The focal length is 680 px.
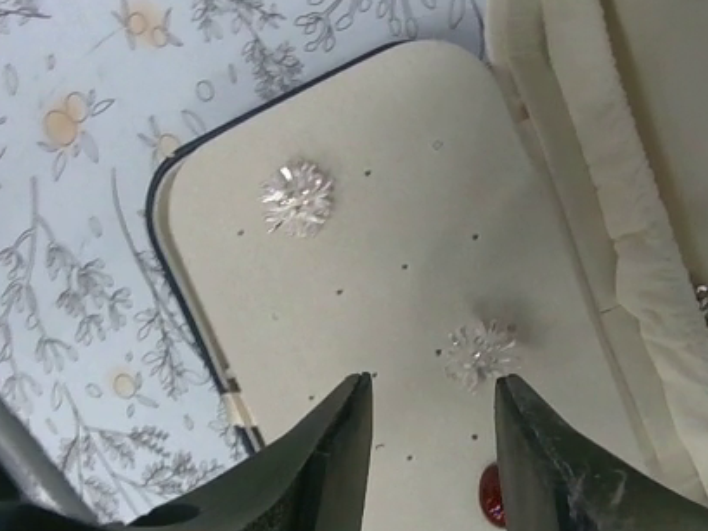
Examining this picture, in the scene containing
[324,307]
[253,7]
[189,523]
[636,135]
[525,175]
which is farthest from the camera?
[253,7]

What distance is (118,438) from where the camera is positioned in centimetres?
26.3

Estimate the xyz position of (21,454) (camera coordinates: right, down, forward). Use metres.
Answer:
(-0.130, 0.075, 0.279)

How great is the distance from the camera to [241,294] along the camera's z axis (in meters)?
0.199

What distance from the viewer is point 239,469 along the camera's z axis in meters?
0.093

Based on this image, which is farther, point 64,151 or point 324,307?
point 64,151

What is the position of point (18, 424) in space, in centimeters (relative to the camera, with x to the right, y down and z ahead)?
(-13.1, 6.3, 27.8)

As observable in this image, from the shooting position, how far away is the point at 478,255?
0.173m

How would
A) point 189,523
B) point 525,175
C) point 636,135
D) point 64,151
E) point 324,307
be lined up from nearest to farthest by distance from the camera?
point 189,523
point 636,135
point 525,175
point 324,307
point 64,151

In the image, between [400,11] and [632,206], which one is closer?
[632,206]

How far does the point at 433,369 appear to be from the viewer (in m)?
0.182

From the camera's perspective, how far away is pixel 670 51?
12.2 cm

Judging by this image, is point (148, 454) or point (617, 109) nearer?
point (617, 109)

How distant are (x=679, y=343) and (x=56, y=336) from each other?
0.717 ft

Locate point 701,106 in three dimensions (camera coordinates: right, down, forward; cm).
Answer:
(6.4, -3.0, 11.9)

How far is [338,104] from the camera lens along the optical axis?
0.592 feet

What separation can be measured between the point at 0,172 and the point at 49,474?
11.7 cm

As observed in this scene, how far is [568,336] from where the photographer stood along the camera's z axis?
16.9 centimetres

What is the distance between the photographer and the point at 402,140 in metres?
0.176

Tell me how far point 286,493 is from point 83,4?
0.688 feet

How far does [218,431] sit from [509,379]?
143mm

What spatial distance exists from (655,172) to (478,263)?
0.167 feet

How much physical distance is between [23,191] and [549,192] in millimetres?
190
